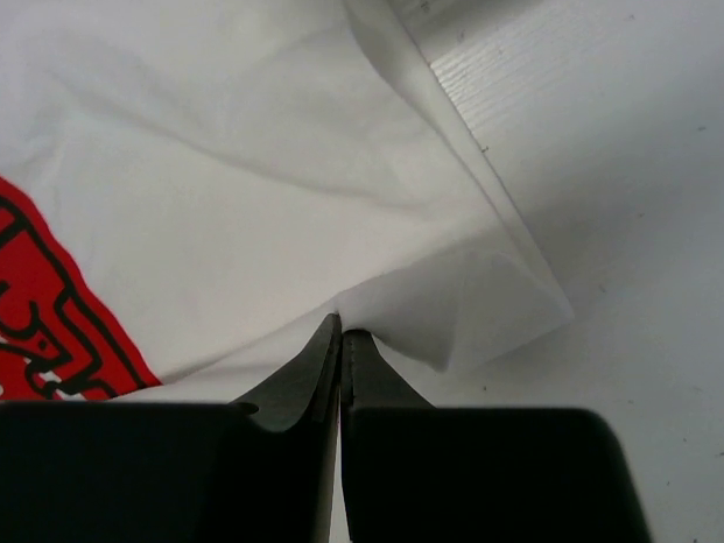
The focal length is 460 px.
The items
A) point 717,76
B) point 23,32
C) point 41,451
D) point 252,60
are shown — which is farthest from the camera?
point 23,32

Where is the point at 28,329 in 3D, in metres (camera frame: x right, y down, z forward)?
(-0.214, 0.037, 0.290)

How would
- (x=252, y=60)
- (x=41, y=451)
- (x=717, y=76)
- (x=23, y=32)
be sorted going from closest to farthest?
(x=41, y=451) → (x=717, y=76) → (x=252, y=60) → (x=23, y=32)

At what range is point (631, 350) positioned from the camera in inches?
8.30

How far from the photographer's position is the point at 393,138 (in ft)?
0.68

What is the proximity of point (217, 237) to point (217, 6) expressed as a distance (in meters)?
0.11

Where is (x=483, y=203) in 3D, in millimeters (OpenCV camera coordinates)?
(55, -31, 207)

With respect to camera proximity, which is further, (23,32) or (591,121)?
(23,32)

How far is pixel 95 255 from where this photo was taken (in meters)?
0.27

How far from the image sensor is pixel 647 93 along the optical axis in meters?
0.18

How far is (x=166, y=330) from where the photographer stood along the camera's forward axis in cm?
26.8

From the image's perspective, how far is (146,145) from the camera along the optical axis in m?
0.24

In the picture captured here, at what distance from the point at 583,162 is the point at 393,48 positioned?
0.10 meters

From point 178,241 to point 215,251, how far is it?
22 millimetres

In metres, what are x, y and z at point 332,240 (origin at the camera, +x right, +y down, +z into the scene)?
(-0.015, -0.016, 0.230)

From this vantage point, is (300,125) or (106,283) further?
(106,283)

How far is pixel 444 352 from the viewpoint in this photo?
9.07 inches

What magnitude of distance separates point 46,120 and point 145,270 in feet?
0.32

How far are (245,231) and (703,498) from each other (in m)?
0.27

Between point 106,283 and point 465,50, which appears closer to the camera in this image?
point 465,50

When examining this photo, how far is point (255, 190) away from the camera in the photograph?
0.23m

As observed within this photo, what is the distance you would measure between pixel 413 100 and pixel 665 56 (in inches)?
3.94

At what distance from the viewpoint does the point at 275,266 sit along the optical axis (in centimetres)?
24.1
